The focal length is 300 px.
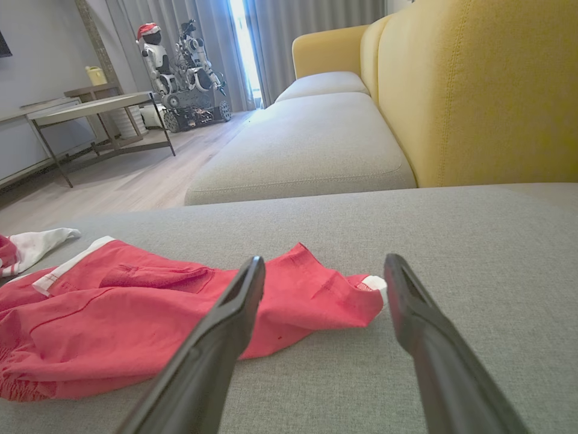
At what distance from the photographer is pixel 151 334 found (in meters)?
0.240

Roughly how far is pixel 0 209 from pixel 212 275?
248.3cm

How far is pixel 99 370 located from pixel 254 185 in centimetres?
52.3

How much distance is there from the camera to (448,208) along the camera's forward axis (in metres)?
0.380

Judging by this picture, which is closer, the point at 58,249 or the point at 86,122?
the point at 58,249

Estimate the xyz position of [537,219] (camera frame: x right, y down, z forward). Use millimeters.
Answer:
(299, 2, 324)

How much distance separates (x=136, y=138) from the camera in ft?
10.619

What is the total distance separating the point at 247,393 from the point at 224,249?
193 mm

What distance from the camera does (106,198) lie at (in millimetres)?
1835

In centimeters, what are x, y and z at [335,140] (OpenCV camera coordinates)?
(12.7, -20.4, 80.9)

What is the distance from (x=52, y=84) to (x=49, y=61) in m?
0.194

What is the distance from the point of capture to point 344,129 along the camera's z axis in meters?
0.890

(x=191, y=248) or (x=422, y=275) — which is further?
(x=191, y=248)

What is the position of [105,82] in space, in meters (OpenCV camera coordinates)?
(-1.709, -1.252, 3.005)

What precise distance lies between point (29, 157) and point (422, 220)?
2776 millimetres

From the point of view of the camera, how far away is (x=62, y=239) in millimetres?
493

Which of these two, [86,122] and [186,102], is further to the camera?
[186,102]

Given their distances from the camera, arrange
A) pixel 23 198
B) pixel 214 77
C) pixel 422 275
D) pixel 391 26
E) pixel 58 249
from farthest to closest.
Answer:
pixel 214 77 > pixel 23 198 > pixel 391 26 > pixel 58 249 > pixel 422 275

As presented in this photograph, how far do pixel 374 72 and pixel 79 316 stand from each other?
166.8cm

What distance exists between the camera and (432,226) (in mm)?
345

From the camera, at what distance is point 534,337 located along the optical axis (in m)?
0.198

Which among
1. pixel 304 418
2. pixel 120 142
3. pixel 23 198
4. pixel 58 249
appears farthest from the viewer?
pixel 120 142

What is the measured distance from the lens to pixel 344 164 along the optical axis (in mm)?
683
